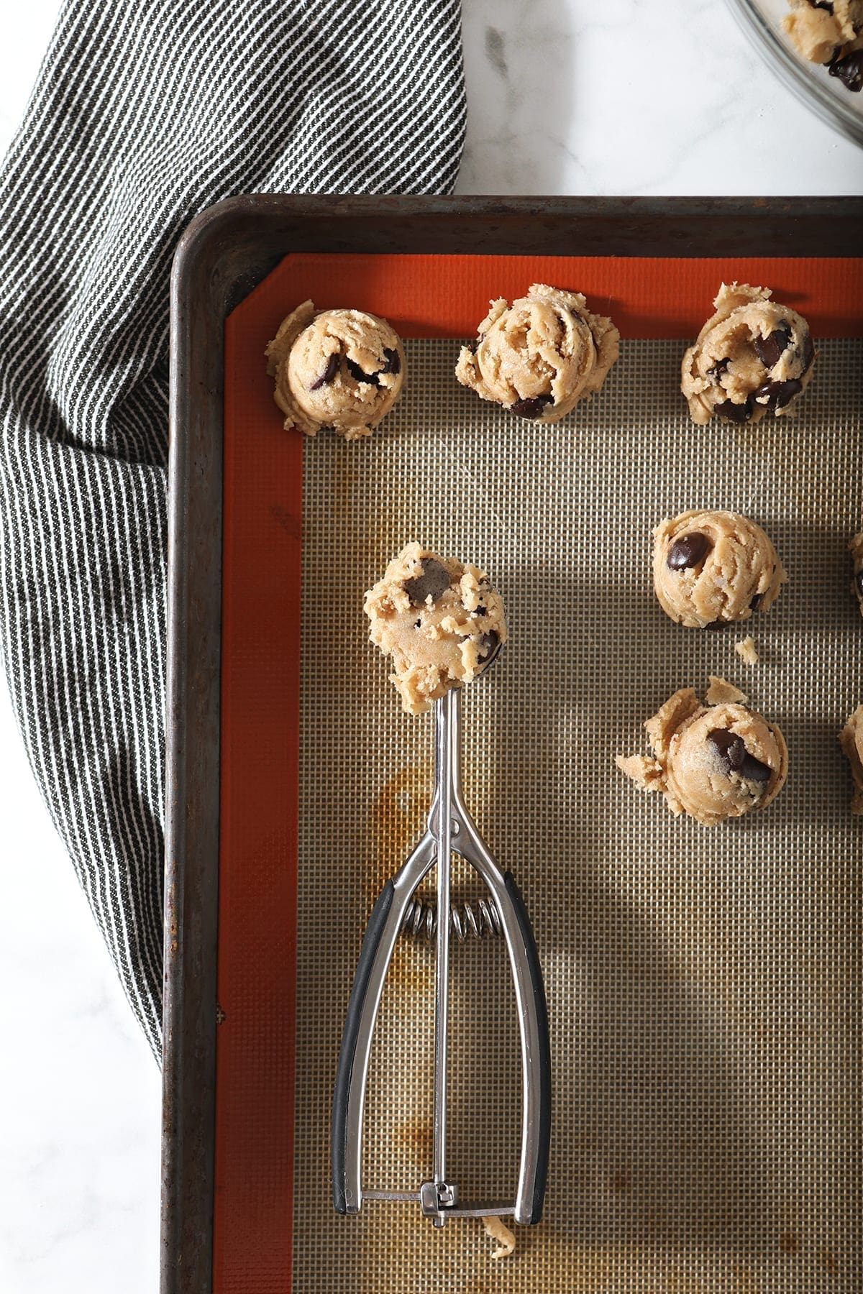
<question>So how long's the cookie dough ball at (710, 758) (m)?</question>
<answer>0.051 metres</answer>
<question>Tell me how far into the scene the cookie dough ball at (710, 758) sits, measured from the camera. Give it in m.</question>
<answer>0.523 metres</answer>
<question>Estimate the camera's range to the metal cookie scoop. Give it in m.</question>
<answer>0.523 metres</answer>
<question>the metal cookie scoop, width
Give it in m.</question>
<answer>0.060 metres</answer>
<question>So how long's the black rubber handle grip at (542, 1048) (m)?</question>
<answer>0.105 metres</answer>
